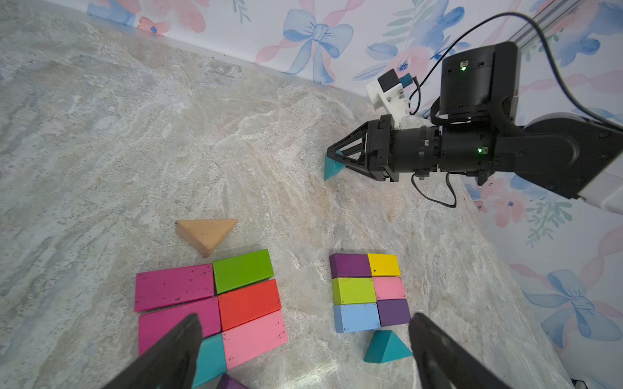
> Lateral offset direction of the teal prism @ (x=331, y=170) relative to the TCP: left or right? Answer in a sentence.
Relative to the end effector, the teal prism @ (x=331, y=170) falls on the right.
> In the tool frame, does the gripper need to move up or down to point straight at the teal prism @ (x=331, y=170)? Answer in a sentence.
For pointing at the teal prism @ (x=331, y=170), the required vertical shift in the gripper frame is down.
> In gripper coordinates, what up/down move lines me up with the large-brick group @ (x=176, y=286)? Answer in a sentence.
The TCP, moving up or down in the gripper frame to center on the large-brick group @ (x=176, y=286), needs to go 6.5 cm down.
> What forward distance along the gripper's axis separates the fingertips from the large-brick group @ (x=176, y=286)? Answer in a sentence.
To be level with the large-brick group @ (x=176, y=286), the gripper must still advance 7.8 cm.
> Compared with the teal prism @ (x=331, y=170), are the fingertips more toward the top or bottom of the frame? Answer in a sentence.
The fingertips are nearer the bottom of the frame than the teal prism @ (x=331, y=170).
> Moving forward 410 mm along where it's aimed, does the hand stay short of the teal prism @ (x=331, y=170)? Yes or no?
no
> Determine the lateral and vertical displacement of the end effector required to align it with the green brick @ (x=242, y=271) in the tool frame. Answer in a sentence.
Aligning the claw with the green brick @ (x=242, y=271) in the gripper's own frame takes 6.6 cm left and 7.7 cm down.
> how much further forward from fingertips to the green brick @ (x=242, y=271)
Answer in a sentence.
Projected onto the approach axis, the distance from the fingertips to the green brick @ (x=242, y=271) comes to 10.7 cm.
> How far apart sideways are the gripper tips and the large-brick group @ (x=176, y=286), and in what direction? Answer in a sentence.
Seen from the wrist camera, the large-brick group @ (x=176, y=286) is offset from the fingertips by 11.6 cm left.
